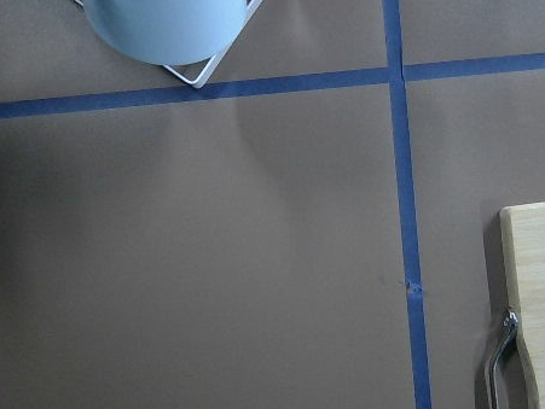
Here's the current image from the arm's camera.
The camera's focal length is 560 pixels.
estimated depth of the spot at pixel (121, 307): 0.35 m
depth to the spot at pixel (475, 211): 0.34 m
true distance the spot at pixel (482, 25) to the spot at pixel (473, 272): 0.15 m
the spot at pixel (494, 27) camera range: 0.34 m
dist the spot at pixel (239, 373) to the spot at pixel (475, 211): 0.17 m
